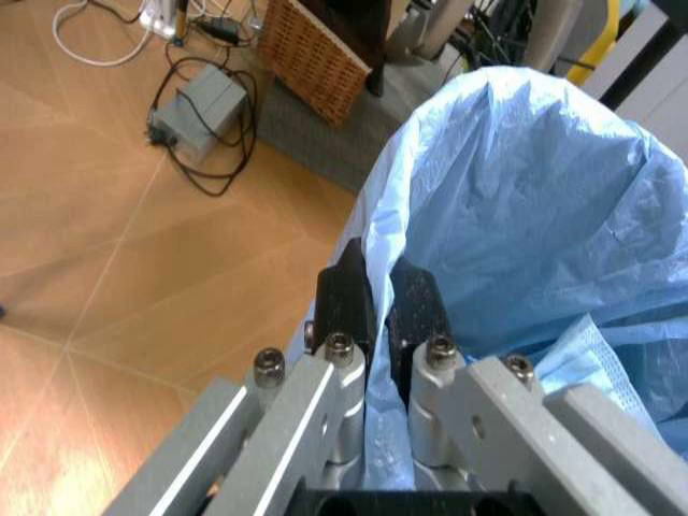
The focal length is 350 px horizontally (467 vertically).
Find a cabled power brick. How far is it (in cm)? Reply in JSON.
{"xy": [216, 96], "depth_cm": 98.0}
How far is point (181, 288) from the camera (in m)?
0.761
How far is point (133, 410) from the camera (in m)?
0.630
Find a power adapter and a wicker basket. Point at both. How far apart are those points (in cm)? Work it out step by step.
Power adapter: at (223, 29), depth ≈ 116.5 cm
Wicker basket: at (299, 48), depth ≈ 93.3 cm
Difference across the image ≈ 32.5 cm
Depth difference = 116.5 - 93.3 = 23.2 cm
Distance = sqrt(difference across the image^2 + depth difference^2) = sqrt(32.5^2 + 23.2^2) = 39.9 cm
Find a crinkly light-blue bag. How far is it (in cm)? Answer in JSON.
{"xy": [541, 206], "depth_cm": 17.9}
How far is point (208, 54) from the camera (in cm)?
111.2
